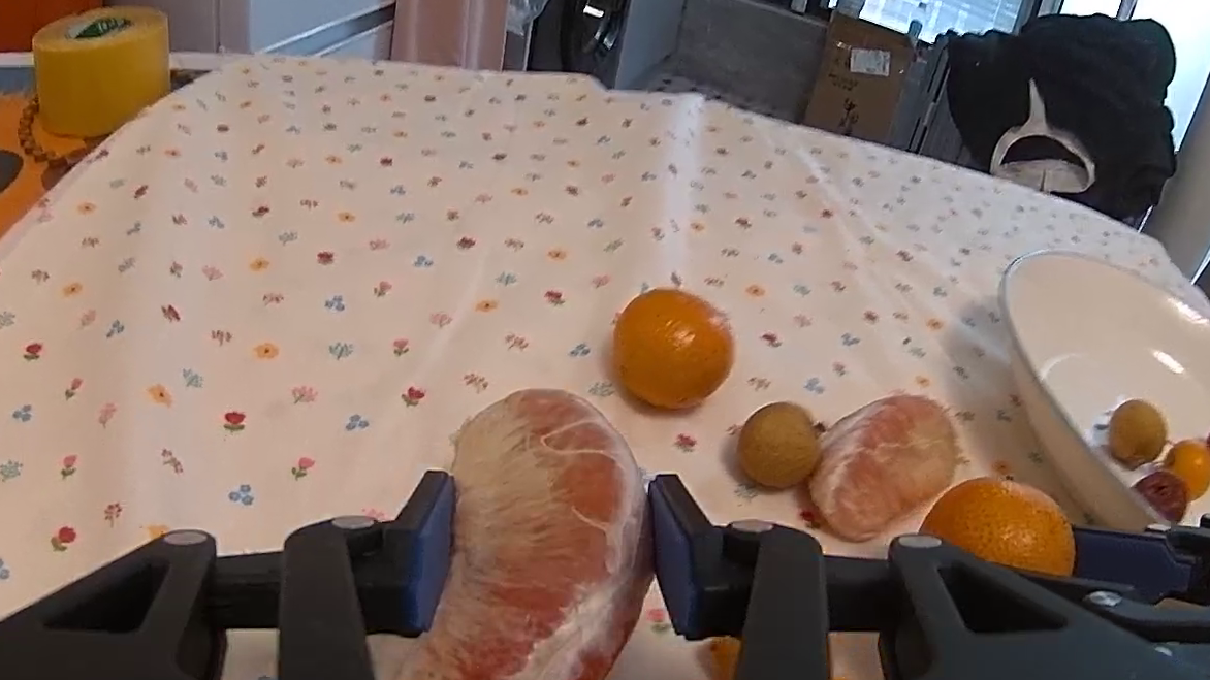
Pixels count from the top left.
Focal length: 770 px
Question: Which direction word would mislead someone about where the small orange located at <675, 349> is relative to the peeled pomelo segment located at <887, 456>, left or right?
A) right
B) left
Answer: A)

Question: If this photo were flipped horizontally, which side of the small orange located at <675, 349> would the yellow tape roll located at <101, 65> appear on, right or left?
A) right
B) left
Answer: A)

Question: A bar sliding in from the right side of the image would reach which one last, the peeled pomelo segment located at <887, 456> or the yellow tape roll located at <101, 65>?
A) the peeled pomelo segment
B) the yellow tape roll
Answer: B)

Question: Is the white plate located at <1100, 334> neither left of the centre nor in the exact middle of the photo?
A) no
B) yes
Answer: B)

